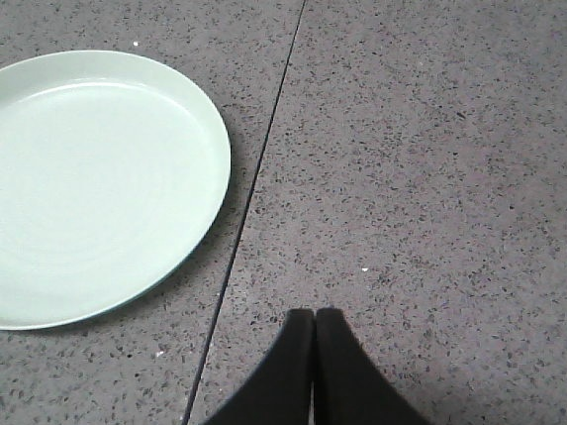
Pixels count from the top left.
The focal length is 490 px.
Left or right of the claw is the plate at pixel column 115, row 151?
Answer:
left
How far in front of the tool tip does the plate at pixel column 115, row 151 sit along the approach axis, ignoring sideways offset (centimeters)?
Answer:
19.8
